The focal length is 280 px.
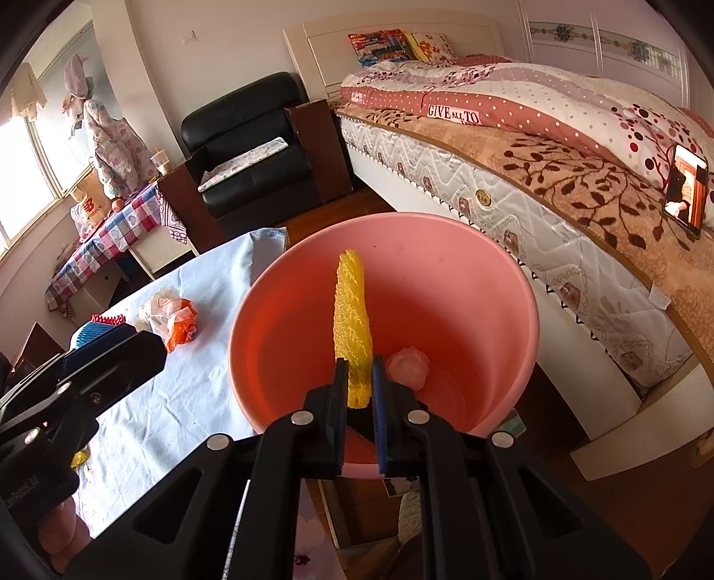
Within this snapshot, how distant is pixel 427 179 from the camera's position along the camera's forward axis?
65.9 centimetres

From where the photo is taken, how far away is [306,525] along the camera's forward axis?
0.134m

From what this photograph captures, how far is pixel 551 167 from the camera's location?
307 millimetres

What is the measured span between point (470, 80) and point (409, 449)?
32.81 inches

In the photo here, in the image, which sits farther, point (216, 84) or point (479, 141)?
point (216, 84)

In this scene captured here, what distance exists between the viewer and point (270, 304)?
23.9 cm

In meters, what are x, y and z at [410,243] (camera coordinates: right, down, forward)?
(0.052, -0.050, 0.267)

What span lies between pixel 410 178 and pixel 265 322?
2.235 ft

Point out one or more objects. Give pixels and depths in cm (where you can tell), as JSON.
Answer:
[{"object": "pale crumpled wrapper", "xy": [408, 367], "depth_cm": 34.9}, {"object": "yellow foam net", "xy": [352, 321]}, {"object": "open pink bucket", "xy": [468, 277], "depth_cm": 24.2}]

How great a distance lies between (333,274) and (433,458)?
234 mm

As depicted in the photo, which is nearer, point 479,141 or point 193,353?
point 193,353

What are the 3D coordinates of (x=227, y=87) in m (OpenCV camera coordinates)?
(-0.877, -1.387, 1.294)

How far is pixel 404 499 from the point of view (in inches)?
17.05

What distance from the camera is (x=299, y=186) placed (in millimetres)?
1270

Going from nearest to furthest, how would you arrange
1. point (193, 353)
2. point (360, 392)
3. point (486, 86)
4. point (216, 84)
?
point (360, 392)
point (193, 353)
point (486, 86)
point (216, 84)

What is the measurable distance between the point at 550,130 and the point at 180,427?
63.8 centimetres

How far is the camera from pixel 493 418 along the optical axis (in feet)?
0.373

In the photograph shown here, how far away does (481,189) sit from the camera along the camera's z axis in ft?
1.568
